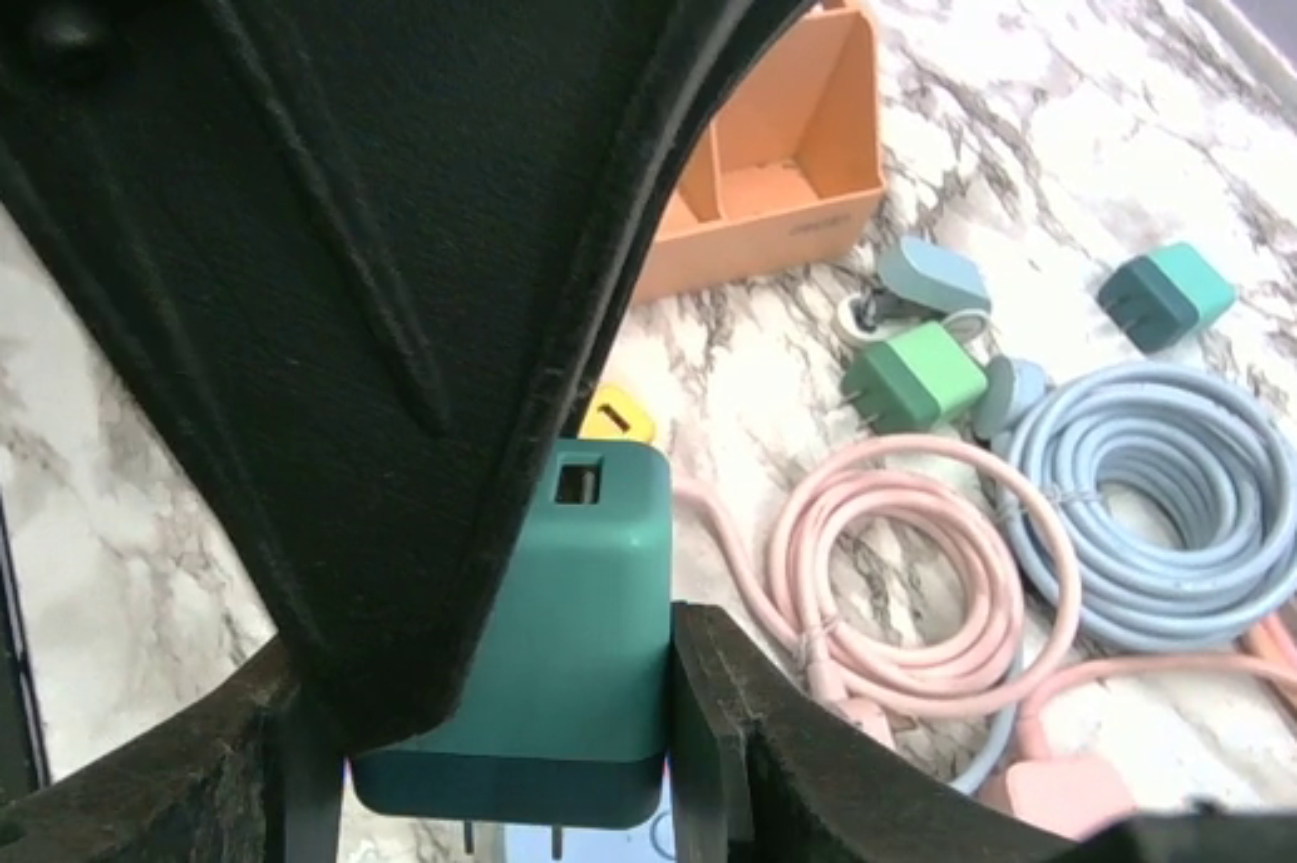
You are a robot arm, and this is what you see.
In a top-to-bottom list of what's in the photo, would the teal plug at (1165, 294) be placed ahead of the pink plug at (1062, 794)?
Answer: yes
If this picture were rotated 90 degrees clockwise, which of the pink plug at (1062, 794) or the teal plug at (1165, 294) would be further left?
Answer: the pink plug
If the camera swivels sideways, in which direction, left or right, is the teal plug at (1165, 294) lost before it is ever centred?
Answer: left
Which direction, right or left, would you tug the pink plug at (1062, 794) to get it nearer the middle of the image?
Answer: left
